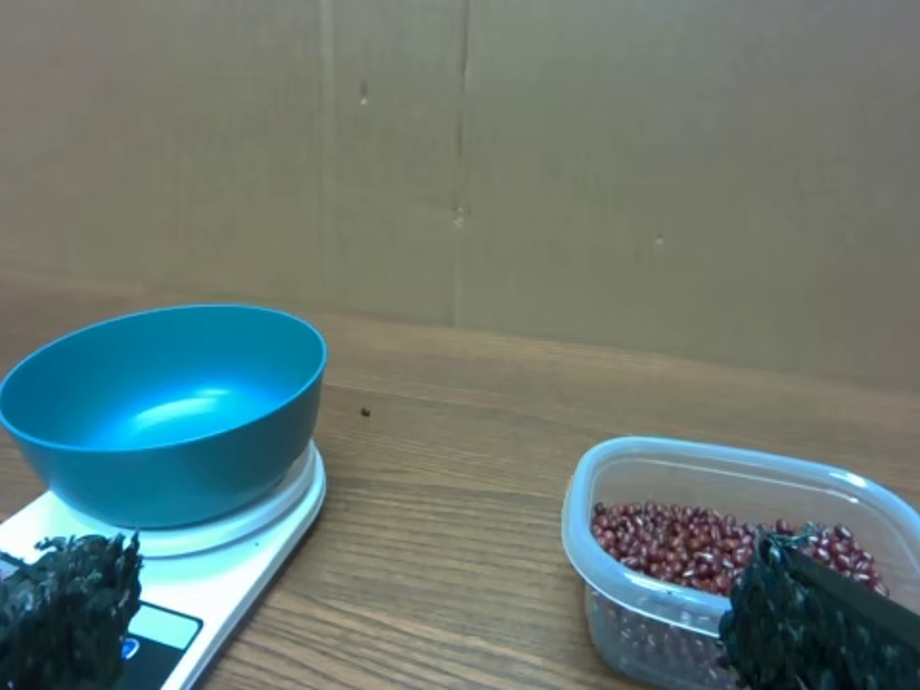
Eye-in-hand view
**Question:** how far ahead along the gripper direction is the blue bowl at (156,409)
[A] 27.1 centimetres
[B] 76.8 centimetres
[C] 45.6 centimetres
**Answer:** [A]

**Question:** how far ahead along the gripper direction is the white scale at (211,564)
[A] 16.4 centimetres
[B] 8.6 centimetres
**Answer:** [A]

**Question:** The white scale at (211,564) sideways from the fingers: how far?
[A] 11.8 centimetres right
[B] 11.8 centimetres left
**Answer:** [B]

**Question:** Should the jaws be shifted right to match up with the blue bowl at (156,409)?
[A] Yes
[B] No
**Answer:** [B]

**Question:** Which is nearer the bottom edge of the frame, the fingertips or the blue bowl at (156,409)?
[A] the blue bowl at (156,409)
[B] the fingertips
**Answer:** [B]

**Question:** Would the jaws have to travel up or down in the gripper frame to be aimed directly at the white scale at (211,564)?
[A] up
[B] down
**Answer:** [B]

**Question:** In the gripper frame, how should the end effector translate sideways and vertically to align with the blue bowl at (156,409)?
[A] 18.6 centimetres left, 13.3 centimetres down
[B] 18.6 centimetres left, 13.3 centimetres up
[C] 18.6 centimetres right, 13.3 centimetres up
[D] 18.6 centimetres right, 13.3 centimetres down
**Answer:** [A]

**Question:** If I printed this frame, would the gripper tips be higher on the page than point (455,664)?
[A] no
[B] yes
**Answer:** [B]

